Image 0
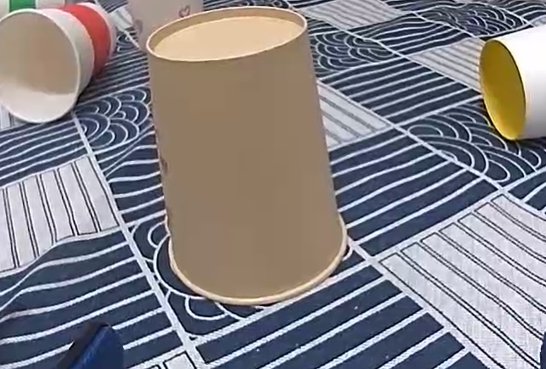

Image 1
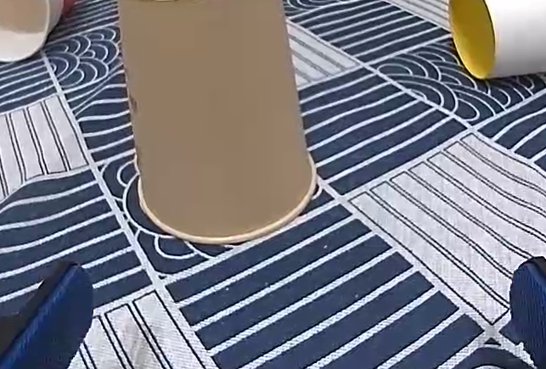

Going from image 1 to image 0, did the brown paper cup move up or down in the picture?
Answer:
down
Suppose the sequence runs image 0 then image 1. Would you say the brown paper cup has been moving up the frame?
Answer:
yes
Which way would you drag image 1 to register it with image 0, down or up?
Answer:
down
